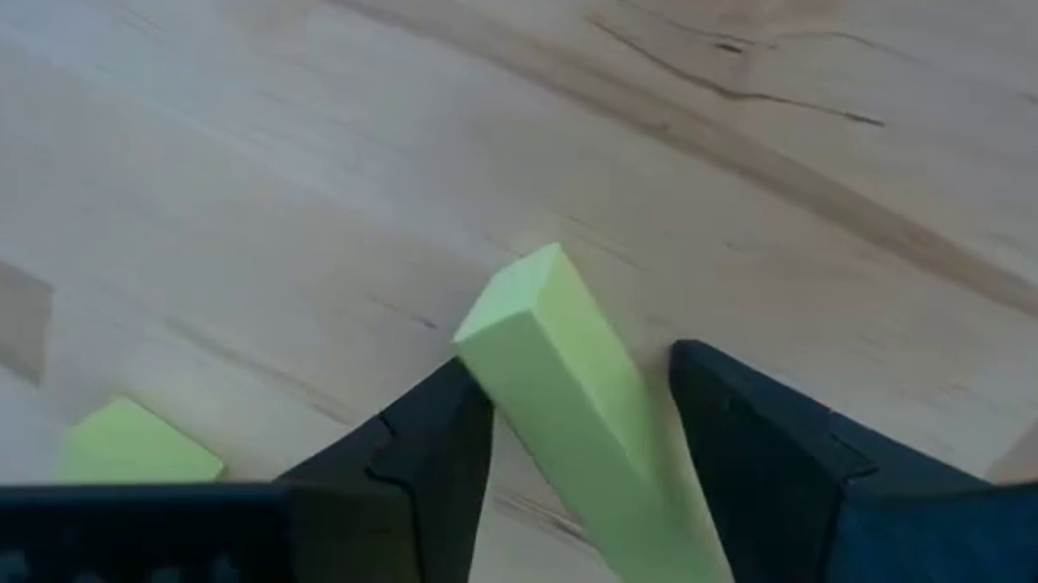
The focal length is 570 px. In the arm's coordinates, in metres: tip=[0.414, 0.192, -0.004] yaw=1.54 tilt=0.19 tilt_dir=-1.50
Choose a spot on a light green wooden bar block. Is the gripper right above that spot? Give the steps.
Light green wooden bar block: at (575, 397)
Spot straight below the gripper: (599, 363)
Gap right in the image ≈ -0.001 m
Gap up in the image ≈ 0.007 m, after correcting for the viewing angle (in raw pixels, the point is below the landing spot)
Image right, in the arm's axes = (cos(yaw), sin(yaw)) = (cos(1.54), sin(1.54)) = (0.031, 1.000)
Image up, in the arm's axes = (-sin(yaw), cos(yaw)) = (-1.000, 0.031)
Move = gap right × image right + gap up × image up = -0.001 × (0.031, 1.000) + 0.007 × (-1.000, 0.031) = (-0.007, -0.001) m
Goal = tip + move = (0.414, 0.192) + (-0.007, -0.001) = (0.407, 0.191) m
Distance to move = √((-0.007)² + (-0.001)²) = 0.007 m
Lined up (within 0.02 m)? 0.007 < 0.02, so yes
